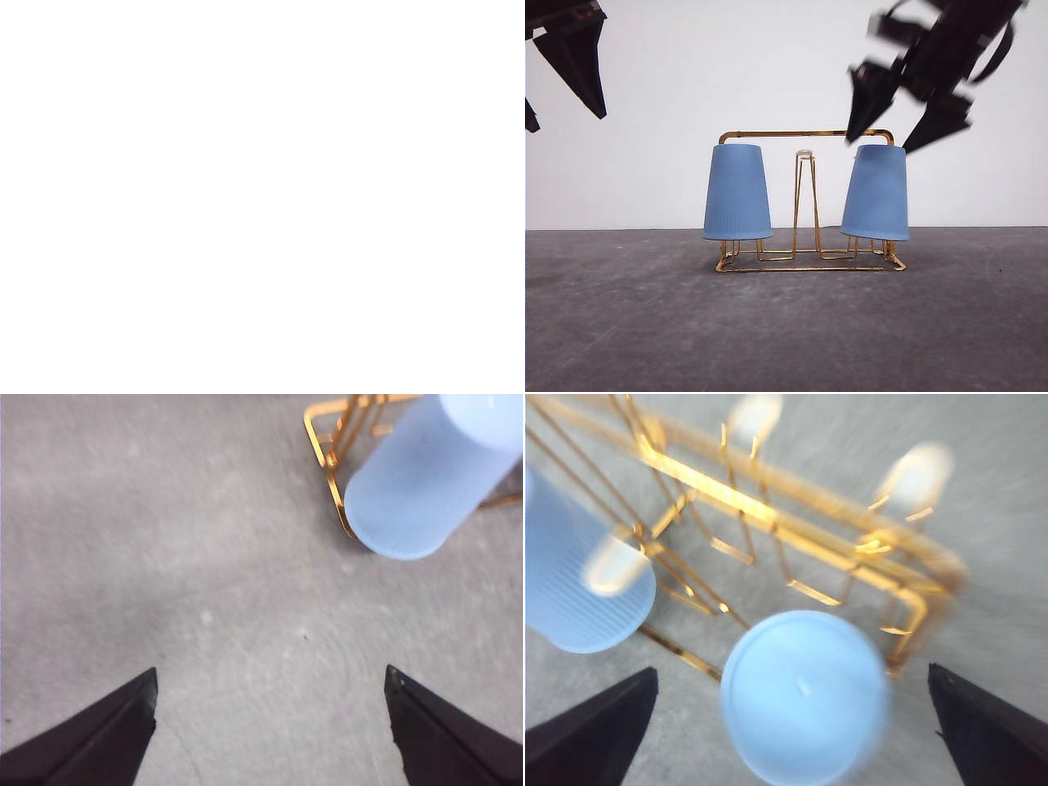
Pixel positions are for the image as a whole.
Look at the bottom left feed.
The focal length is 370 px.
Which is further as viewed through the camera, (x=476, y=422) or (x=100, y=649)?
(x=100, y=649)

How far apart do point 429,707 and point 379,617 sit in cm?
21.8

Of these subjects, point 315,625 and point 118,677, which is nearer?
point 118,677

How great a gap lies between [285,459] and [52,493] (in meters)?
0.20

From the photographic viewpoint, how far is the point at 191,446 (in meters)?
0.33

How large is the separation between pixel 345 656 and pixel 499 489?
22.4 cm

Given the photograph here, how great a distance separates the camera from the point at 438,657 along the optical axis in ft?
1.01

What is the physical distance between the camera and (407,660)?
0.30 metres

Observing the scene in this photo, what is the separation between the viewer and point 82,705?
0.27 meters

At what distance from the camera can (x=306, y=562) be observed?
1.033 ft

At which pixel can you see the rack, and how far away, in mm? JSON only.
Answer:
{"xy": [331, 455], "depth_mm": 315}

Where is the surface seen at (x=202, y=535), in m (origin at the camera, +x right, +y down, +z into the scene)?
(-0.058, -0.045, 0.310)

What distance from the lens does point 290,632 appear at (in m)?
0.30

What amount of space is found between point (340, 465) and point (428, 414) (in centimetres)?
15.4

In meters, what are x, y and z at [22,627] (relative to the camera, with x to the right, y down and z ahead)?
(-0.184, 0.028, 0.275)

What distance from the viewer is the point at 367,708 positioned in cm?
29.1

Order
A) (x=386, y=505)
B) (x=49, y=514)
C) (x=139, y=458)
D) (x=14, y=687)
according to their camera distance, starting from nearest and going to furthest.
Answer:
(x=386, y=505), (x=14, y=687), (x=49, y=514), (x=139, y=458)

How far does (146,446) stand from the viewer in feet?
1.06
